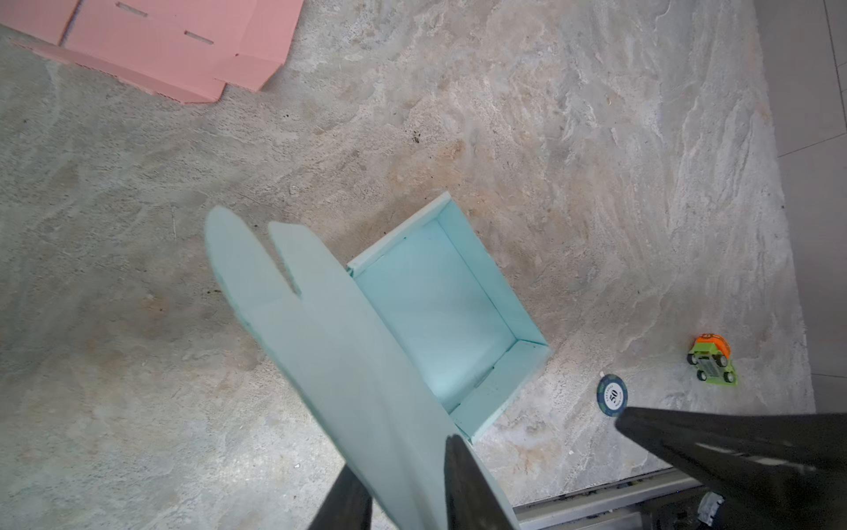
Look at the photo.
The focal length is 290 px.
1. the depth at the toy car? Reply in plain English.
The toy car sits about 33.8 cm away.
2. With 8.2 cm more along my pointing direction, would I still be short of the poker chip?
Yep.
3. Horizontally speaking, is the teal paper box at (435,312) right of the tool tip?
Yep.
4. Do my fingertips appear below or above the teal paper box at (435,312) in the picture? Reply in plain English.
The fingertips appear below the teal paper box at (435,312) in the picture.
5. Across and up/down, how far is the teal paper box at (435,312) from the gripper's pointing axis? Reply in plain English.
Move 2.7 cm to the right and 5.6 cm down.
